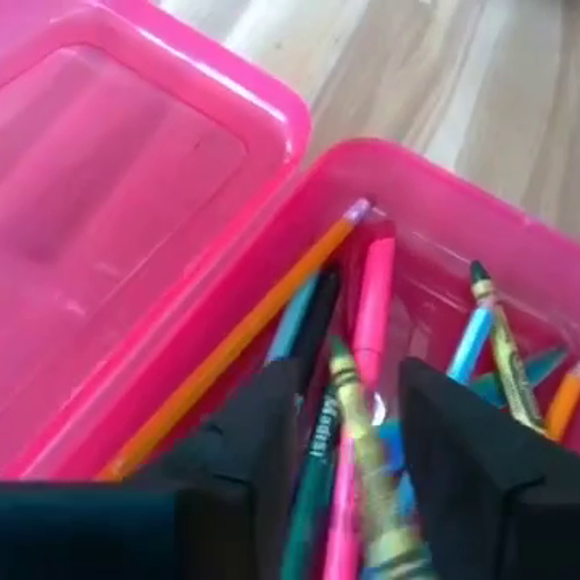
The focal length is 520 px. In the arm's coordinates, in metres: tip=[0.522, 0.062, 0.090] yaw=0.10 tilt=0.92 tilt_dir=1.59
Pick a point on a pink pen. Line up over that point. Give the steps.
Pink pen: at (368, 324)
Spot straight below the gripper: (319, 464)
Gap right in the image ≈ 0.018 m
Gap up in the image ≈ 0.051 m
Image right, in the arm's axes = (cos(yaw), sin(yaw)) = (cos(0.10), sin(0.10)) = (0.995, 0.100)
Image up, in the arm's axes = (-sin(yaw), cos(yaw)) = (-0.100, 0.995)
Move = gap right × image right + gap up × image up = 0.018 × (0.995, 0.100) + 0.051 × (-0.100, 0.995) = (0.013, 0.053) m
New position = tip + move = (0.522, 0.062) + (0.013, 0.053) = (0.535, 0.115) m
Length of the move = √(0.013² + 0.053²) = 0.055 m
Lined up before the move (within 0.02 m)? 0.055 ≥ 0.02, so no
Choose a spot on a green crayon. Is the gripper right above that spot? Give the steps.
Green crayon: at (347, 405)
Spot straight below the gripper: (319, 464)
Gap right in the image ≈ 0.009 m
Gap up in the image ≈ 0.020 m
Image right, in the arm's axes = (cos(yaw), sin(yaw)) = (cos(0.10), sin(0.10)) = (0.995, 0.100)
Image up, in the arm's axes = (-sin(yaw), cos(yaw)) = (-0.100, 0.995)
Move = gap right × image right + gap up × image up = 0.009 × (0.995, 0.100) + 0.020 × (-0.100, 0.995) = (0.007, 0.021) m
New position = tip + move = (0.522, 0.062) + (0.007, 0.021) = (0.529, 0.083) m
Length of the move = √(0.007² + 0.021²) = 0.022 m
Lined up (within 0.02 m)? 0.022 ≥ 0.02, so no
